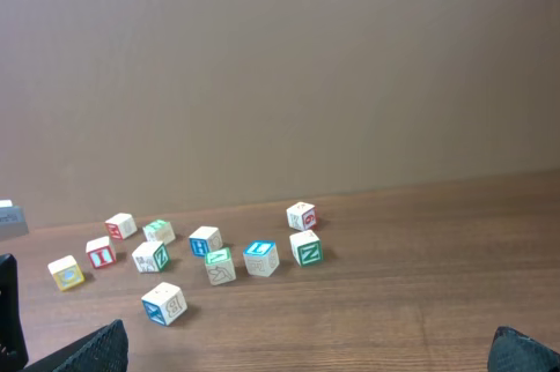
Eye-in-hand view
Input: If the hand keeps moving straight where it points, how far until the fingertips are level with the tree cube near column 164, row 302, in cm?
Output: Roughly 23.5 cm.
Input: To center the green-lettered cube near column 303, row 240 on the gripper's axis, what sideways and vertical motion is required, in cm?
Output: Left 0.9 cm, then down 15.5 cm.
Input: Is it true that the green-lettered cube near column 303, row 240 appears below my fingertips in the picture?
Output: No.
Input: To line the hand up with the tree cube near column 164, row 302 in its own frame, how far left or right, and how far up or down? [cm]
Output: Left 14.9 cm, then down 17.7 cm.
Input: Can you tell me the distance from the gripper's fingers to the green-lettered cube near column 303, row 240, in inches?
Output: Roughly 14.1 in.
